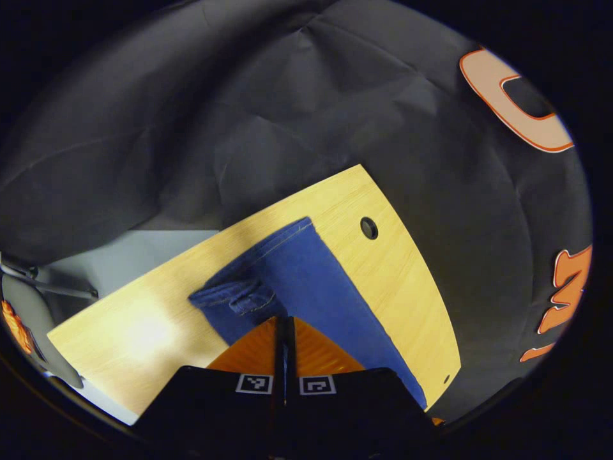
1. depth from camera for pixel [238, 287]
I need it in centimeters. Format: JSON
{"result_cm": 23.3}
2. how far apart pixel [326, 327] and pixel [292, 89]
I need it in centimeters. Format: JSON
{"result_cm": 58.8}
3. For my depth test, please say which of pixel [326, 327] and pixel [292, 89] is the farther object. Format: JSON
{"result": "pixel [292, 89]"}
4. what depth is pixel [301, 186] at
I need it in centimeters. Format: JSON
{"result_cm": 64.9}
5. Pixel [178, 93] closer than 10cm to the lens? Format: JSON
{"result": false}
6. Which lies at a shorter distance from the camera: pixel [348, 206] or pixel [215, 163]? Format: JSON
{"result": "pixel [348, 206]"}
